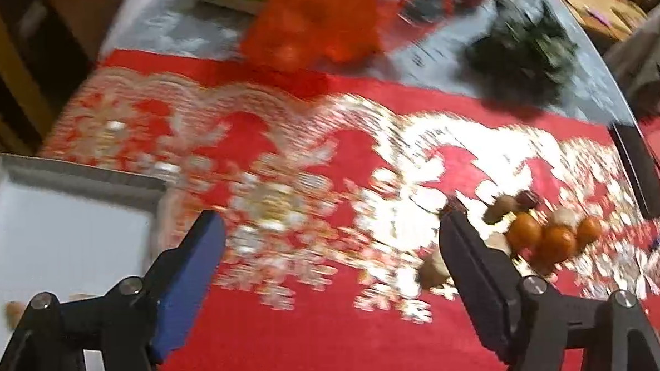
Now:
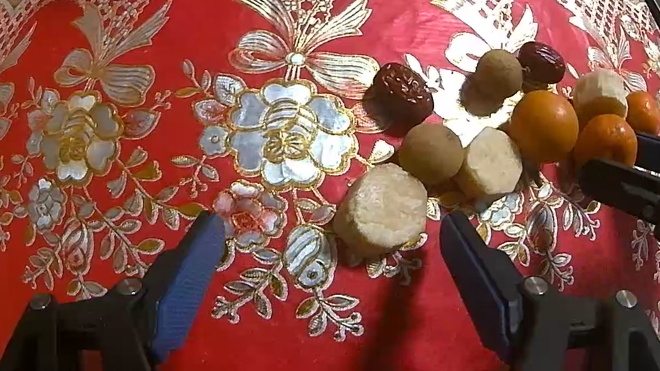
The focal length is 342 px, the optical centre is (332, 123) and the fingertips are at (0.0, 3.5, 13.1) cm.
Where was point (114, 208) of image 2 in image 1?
[302, 248]
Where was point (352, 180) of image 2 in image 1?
[431, 250]
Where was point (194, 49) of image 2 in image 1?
[351, 173]
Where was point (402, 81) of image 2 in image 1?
[455, 205]
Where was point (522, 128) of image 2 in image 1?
[512, 232]
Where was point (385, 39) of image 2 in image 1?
[448, 182]
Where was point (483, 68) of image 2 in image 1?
[497, 203]
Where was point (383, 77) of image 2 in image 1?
[447, 203]
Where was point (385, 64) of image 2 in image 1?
[448, 196]
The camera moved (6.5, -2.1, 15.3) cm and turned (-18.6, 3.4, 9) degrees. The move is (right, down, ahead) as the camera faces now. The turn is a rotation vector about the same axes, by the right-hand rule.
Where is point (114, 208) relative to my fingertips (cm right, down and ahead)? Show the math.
Same point in image 1: (302, 248)
Lens distortion: too large to triangulate
Depth: about 12.4 cm
Right of the camera: about -9.5 cm
Down from the camera: about 3.7 cm
Offset = (right, down, depth) - fingertips = (-9.5, 3.7, 12.4) - (0.0, 3.5, 13.1) = (-9.5, 0.2, -0.7) cm
Would closing now pinch that exact spot? no
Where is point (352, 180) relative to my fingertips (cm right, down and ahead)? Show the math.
Same point in image 1: (431, 250)
Lens distortion: too large to triangulate
Depth: about 13.7 cm
Right of the camera = (x - centre x) * depth / focal length = (352 - 332) * 13.7 / 342 = 0.8 cm
Down from the camera = (y - centre y) * depth / focal length = (180 - 123) * 13.7 / 342 = 2.3 cm
Offset = (right, down, depth) - fingertips = (0.8, 2.3, 13.7) - (0.0, 3.5, 13.1) = (0.8, -1.2, 0.6) cm
Would closing now pinch that exact spot? maybe
